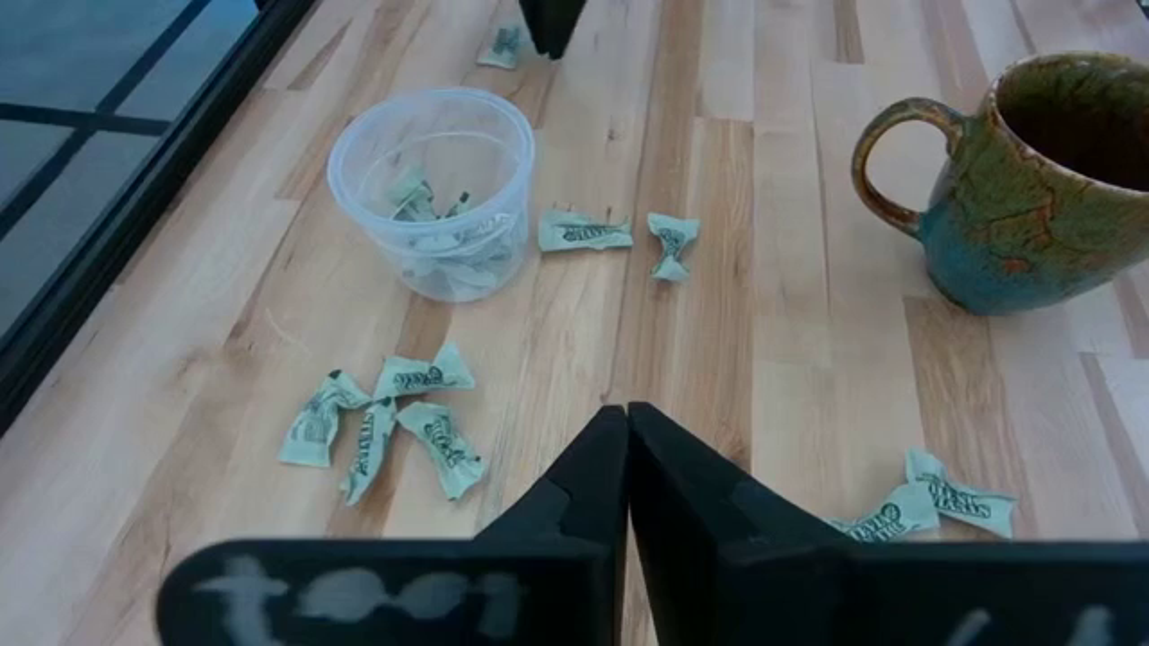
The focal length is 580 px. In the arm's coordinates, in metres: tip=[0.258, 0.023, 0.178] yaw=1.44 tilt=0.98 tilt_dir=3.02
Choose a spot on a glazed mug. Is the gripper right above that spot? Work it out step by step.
Glazed mug: at (1024, 171)
Spot straight below the gripper: (610, 614)
Error right in the image ≈ 0.183 m
Error up in the image ≈ 0.155 m
Image right, in the arm's axes = (cos(yaw), sin(yaw)) = (cos(1.44), sin(1.44)) = (0.130, 0.991)
Image up, in the arm's axes = (-sin(yaw), cos(yaw)) = (-0.991, 0.130)
Move = error right · image right + error up · image up = 0.183 · (0.130, 0.991) + 0.155 · (-0.991, 0.130) = (-0.130, 0.202) m
New position = tip + move = (0.258, 0.023) + (-0.130, 0.202) = (0.128, 0.225) m
Length of the move = √((-0.130)² + 0.202²) = 0.240 m
Lined up (within 0.02 m)? 0.240 ≥ 0.02, so no
